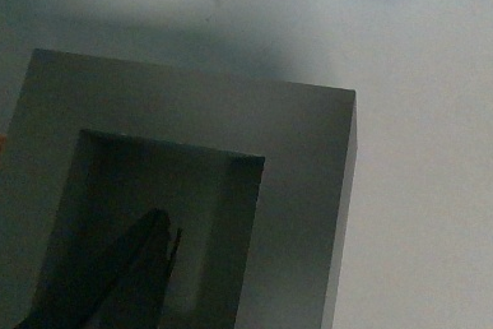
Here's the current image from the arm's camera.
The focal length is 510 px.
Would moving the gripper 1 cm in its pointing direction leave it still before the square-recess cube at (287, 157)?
Yep
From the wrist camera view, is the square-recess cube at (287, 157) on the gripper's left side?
Yep
